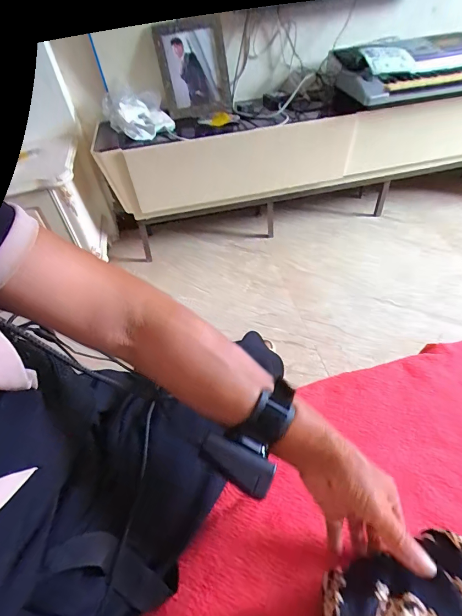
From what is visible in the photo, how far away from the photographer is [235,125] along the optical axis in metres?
1.275

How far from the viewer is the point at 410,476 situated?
44.3cm

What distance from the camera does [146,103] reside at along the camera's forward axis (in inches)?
48.87

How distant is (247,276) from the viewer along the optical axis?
1489 mm

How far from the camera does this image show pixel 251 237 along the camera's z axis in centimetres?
162.6

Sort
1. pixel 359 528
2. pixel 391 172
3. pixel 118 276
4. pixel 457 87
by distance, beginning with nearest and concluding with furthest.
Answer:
pixel 118 276 → pixel 359 528 → pixel 457 87 → pixel 391 172

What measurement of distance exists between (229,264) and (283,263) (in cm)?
24.1

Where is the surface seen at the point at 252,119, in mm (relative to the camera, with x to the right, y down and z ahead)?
(79, -681, 1248)

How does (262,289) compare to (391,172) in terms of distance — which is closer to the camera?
(262,289)

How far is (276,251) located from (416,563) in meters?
1.362

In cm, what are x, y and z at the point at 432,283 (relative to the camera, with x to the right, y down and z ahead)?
(81.9, -10.0, 140.7)

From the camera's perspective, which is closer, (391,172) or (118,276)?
(118,276)

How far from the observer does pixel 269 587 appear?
380 mm

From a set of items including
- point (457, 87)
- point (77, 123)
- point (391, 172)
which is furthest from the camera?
point (391, 172)

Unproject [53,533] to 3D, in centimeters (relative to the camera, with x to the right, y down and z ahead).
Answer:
(-15.3, 19.4, 29.7)

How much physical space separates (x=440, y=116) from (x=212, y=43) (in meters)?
0.879

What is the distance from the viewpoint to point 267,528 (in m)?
0.419

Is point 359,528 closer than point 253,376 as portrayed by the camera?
No

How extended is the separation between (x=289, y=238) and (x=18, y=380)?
1.537 meters

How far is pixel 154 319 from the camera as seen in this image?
29.0cm

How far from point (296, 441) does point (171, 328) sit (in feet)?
0.504

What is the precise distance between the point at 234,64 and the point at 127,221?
0.786 metres

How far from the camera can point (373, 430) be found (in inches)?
19.06
